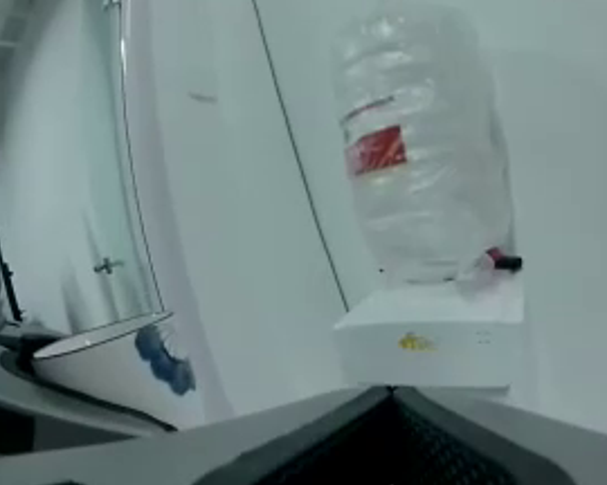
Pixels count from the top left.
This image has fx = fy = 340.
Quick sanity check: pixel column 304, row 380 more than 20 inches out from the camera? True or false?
True
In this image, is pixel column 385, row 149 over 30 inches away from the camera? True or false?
False
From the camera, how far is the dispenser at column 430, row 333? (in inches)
17.1 inches
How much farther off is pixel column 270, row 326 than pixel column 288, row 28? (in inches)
8.7 inches
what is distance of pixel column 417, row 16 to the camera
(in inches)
15.9 inches
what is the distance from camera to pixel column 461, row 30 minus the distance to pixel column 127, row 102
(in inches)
-14.3 inches
